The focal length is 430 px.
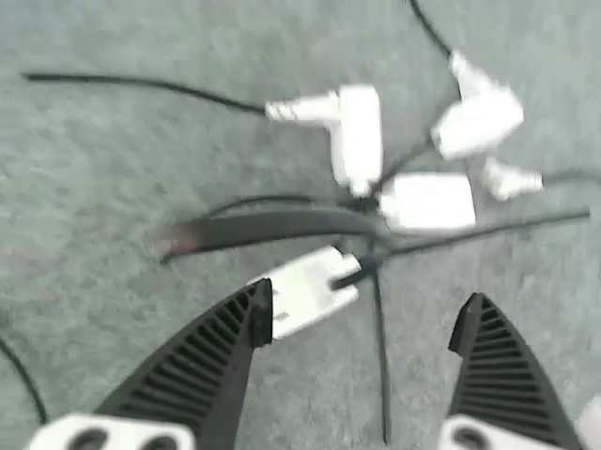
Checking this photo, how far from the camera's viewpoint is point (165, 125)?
23.7 cm

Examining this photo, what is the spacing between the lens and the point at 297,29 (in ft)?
0.879

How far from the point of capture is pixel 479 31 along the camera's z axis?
0.297 m

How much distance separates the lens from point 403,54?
0.919 ft

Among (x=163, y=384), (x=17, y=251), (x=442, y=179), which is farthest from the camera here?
(x=442, y=179)

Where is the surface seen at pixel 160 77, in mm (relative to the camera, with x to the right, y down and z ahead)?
(-77, -82, 243)

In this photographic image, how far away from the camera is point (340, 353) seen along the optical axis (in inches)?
8.89

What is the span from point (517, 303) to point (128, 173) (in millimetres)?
234

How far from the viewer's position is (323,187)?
0.807 feet

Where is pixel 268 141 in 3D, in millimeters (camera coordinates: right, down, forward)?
(-16, -46, 246)

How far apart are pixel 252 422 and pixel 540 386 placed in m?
0.157

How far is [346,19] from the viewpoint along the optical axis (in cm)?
27.8

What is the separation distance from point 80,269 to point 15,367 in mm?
51

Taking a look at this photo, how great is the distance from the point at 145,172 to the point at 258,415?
138 mm

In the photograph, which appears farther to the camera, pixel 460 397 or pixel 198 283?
pixel 198 283

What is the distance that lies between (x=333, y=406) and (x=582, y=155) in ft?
0.770

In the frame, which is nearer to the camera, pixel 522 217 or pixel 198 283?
pixel 198 283

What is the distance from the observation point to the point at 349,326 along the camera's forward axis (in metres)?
0.230

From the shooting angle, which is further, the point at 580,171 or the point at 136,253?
the point at 580,171

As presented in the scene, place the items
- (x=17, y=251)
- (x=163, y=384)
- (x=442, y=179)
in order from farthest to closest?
1. (x=442, y=179)
2. (x=17, y=251)
3. (x=163, y=384)

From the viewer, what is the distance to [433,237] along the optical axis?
0.252 metres

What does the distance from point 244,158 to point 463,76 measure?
15.9 cm

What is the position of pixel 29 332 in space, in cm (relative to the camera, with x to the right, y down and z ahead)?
(-12.6, 5.3, 20.2)
